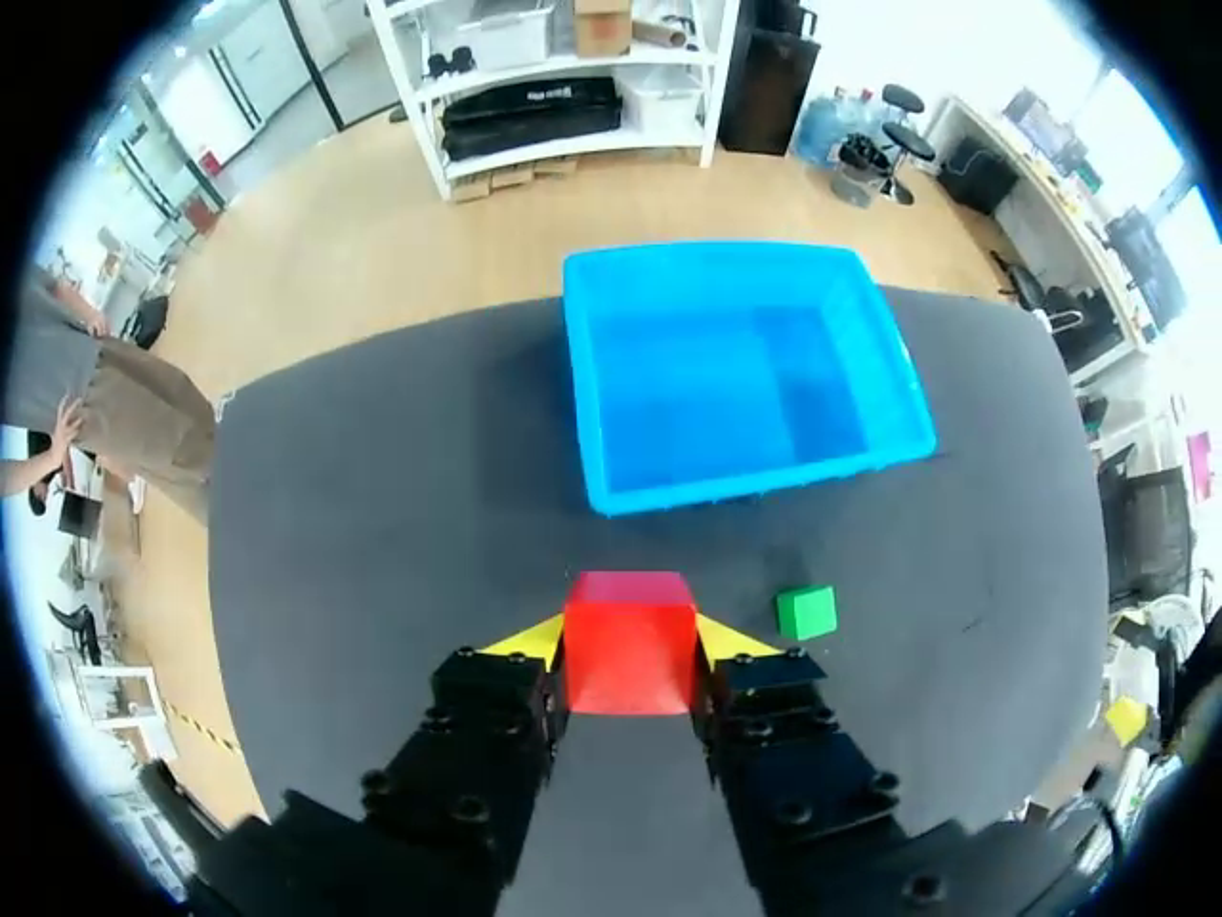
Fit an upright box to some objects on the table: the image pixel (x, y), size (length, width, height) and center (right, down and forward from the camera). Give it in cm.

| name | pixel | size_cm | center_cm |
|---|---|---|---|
| green cube | [808, 612] | [3.6, 3.3, 2.8] | [12.4, 10.1, 22.9] |
| blue plastic bin | [703, 371] | [22.9, 16.9, 7.3] | [9.2, -5.8, 25.3] |

